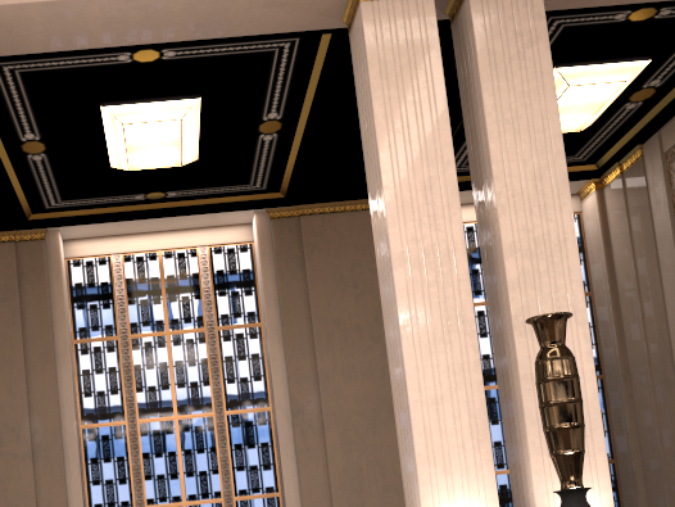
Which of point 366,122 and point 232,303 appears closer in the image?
point 366,122

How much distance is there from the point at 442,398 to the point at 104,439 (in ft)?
26.8

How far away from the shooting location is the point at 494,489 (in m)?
10.1

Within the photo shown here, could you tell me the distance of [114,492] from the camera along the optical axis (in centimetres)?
1674

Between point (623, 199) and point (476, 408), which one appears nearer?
point (476, 408)

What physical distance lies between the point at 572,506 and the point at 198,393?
939 cm

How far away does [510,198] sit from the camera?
35.7 ft

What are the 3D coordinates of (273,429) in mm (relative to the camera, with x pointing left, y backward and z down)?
(963, -17327, 2696)

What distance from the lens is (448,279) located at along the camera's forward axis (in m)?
10.6

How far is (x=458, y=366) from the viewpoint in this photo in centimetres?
1039

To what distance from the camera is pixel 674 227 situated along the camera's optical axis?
1626cm

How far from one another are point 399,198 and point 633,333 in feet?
26.0

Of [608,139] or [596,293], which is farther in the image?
[596,293]

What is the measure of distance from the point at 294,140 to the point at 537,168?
5039mm

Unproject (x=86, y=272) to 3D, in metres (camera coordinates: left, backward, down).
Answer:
(3.92, -17.60, 0.28)

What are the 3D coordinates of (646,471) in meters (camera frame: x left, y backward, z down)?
(-4.60, -17.18, 3.27)

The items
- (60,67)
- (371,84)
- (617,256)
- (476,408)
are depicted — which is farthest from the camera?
(617,256)

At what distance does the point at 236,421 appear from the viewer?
17.3 metres

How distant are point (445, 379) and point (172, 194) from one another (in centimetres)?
756

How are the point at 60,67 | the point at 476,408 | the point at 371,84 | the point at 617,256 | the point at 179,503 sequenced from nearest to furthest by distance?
the point at 476,408, the point at 371,84, the point at 60,67, the point at 179,503, the point at 617,256

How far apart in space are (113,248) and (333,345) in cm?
379

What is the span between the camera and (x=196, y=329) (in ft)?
57.7

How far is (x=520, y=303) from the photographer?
10.6 meters
